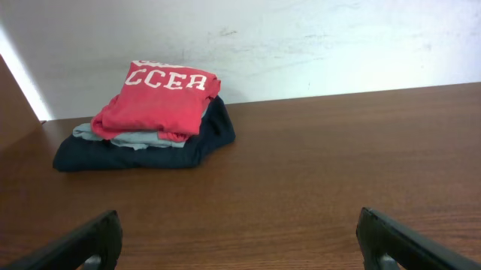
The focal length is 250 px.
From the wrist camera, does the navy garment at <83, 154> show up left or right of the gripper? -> left
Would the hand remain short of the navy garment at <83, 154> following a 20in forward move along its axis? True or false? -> False
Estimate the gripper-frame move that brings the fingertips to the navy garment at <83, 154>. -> Left 10.6in, down 5.4in, forward 11.1in
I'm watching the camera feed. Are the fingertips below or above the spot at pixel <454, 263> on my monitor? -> Above
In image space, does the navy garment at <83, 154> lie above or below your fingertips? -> Above
